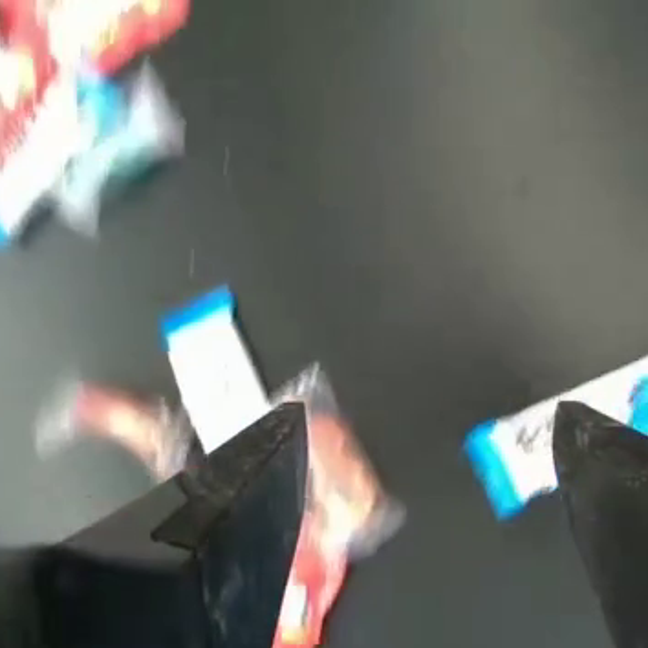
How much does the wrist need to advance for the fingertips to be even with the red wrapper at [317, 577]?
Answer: About 96 millimeters along the axis.
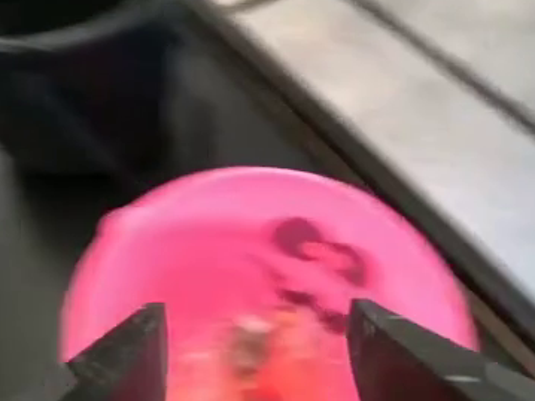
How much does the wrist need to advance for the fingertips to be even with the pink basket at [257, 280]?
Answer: About 154 millimeters along the axis.
